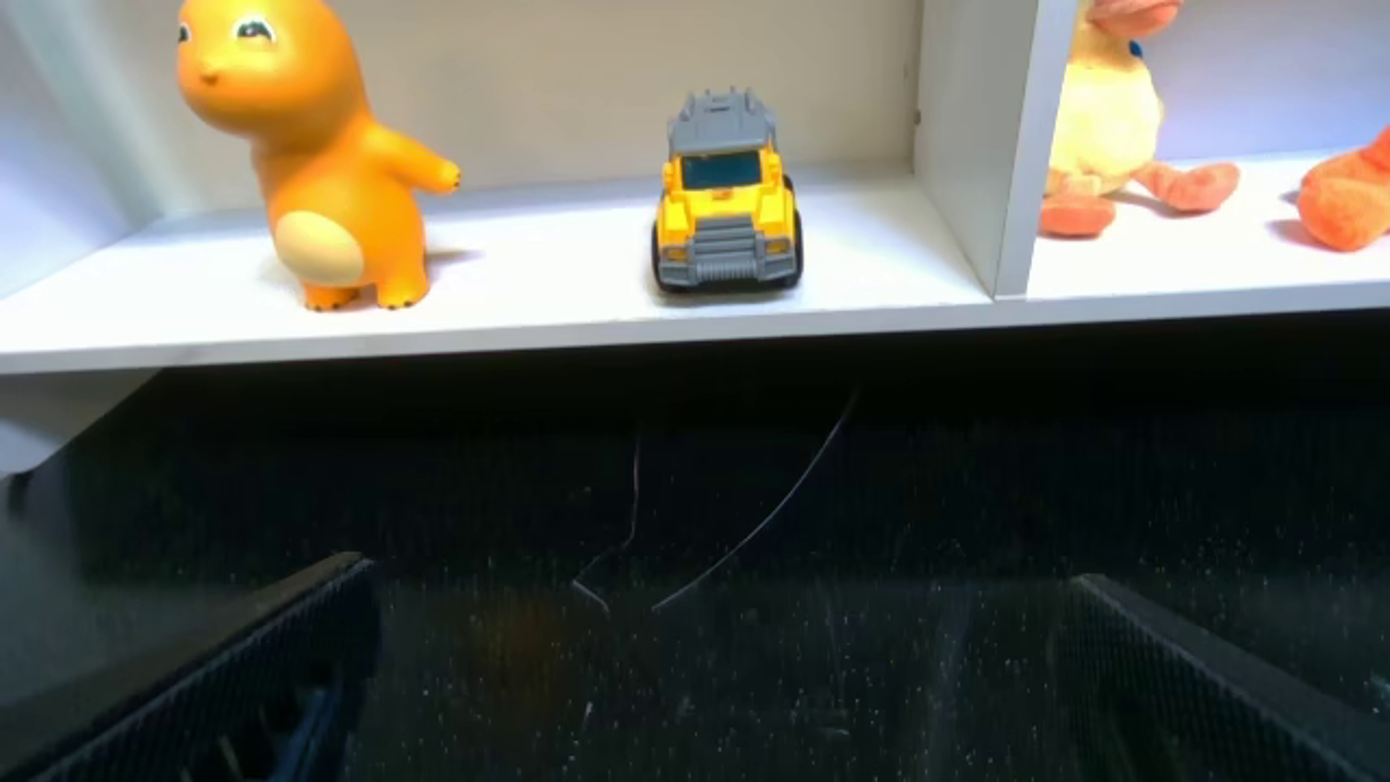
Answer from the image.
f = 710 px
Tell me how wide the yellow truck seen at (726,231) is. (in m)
0.054m
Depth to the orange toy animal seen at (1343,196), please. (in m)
0.278m
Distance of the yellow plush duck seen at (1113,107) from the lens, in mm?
316mm
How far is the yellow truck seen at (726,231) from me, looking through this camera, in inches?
11.0in
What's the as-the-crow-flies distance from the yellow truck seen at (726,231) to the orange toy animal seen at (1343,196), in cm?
24.6cm
